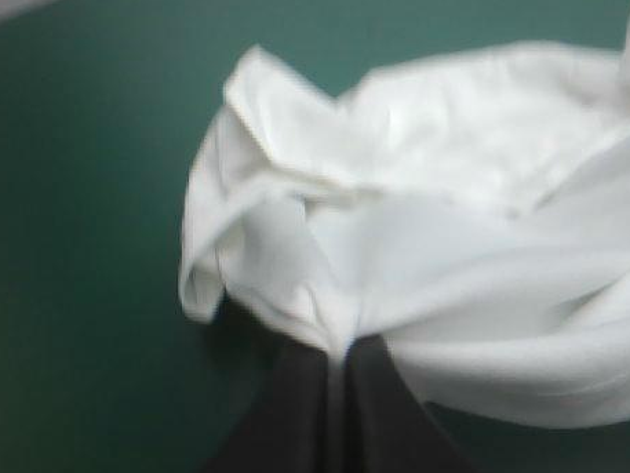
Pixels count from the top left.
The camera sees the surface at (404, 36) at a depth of fifty-seven centimetres.
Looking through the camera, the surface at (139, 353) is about forty-eight centimetres away.
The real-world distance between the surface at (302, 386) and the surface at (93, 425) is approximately forty centimetres.
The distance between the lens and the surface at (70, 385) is forty-seven centimetres.
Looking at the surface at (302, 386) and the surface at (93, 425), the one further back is the surface at (93, 425).
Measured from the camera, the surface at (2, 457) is forty-six centimetres away.
